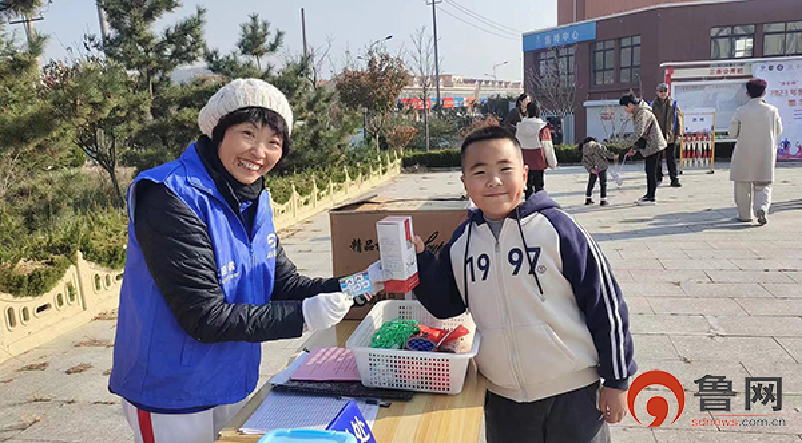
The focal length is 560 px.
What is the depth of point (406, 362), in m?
1.514
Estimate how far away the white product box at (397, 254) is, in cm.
162.5
